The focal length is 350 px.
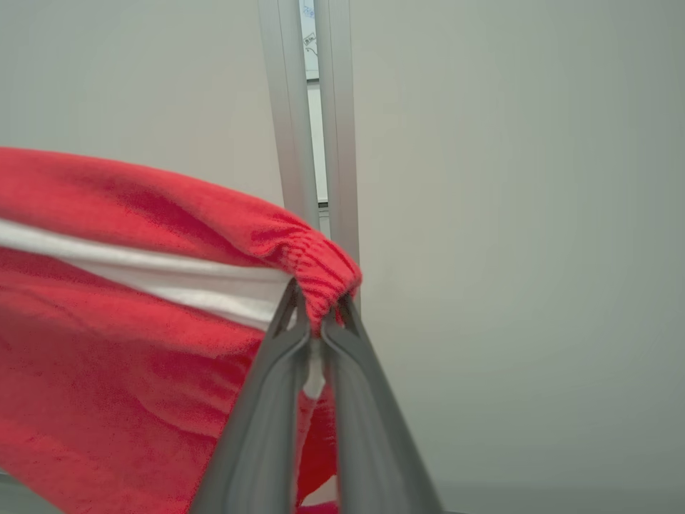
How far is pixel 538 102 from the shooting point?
1.114 ft

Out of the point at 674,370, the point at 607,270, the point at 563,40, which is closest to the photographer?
the point at 563,40

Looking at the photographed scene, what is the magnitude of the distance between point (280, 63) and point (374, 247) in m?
0.210

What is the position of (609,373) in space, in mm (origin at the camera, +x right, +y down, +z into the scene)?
(315, 138, 444)

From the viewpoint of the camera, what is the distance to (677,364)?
0.435m

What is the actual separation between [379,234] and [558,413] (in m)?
0.331

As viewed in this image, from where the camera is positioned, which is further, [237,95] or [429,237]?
[429,237]

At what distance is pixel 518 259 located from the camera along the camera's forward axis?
0.396 metres

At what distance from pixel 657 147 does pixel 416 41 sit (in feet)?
0.812

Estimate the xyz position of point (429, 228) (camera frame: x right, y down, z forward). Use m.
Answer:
(0.092, -0.030, 0.388)

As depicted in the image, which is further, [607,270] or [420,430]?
[420,430]

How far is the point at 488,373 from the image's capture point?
452 millimetres

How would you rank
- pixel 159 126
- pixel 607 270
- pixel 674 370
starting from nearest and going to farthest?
pixel 159 126 < pixel 607 270 < pixel 674 370

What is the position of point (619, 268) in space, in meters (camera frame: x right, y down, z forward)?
(0.290, 0.012, 0.395)

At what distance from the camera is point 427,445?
0.503 m

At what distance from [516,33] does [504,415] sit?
435 millimetres

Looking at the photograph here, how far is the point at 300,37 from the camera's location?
31.9 centimetres

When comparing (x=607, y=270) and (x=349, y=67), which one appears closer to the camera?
(x=349, y=67)

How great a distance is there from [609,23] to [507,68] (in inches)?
3.43

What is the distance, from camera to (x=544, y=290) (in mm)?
408

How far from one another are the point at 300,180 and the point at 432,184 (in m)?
0.137

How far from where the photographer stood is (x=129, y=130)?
0.357 metres

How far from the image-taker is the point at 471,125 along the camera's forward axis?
349 mm
